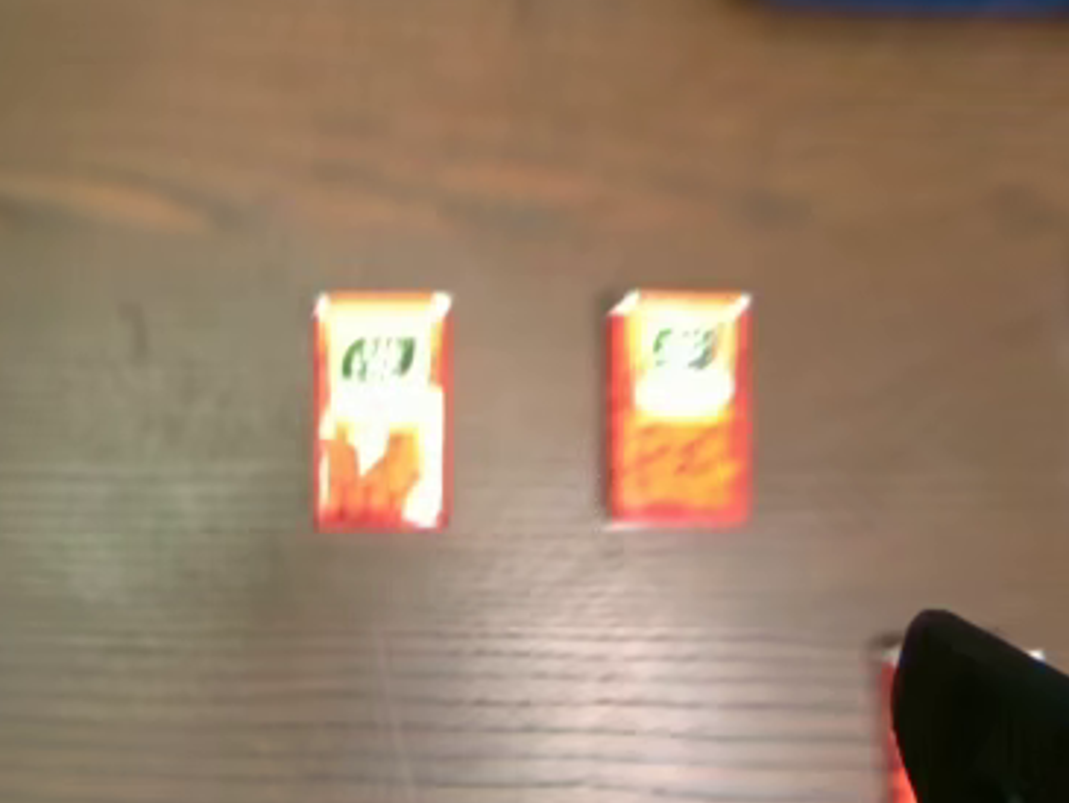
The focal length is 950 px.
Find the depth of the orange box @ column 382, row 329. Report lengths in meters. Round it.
0.26m
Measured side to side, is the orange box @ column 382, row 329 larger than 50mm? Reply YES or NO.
NO
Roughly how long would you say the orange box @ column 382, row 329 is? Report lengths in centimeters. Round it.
7cm
